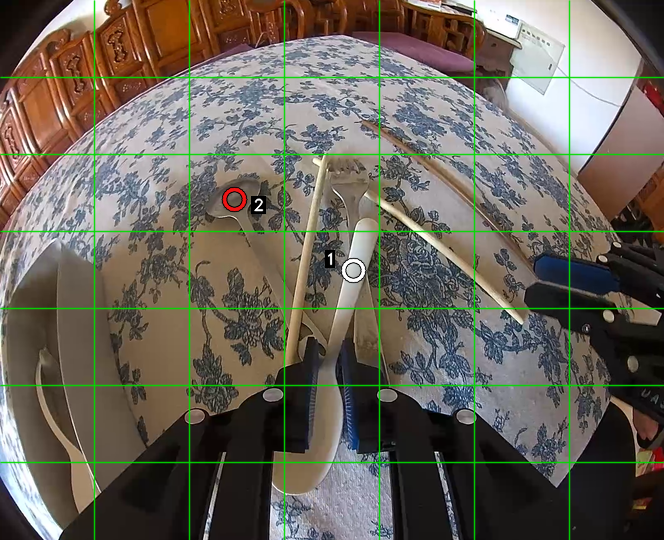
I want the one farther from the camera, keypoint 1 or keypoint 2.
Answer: keypoint 2
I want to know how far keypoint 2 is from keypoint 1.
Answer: roughly 10.3 cm
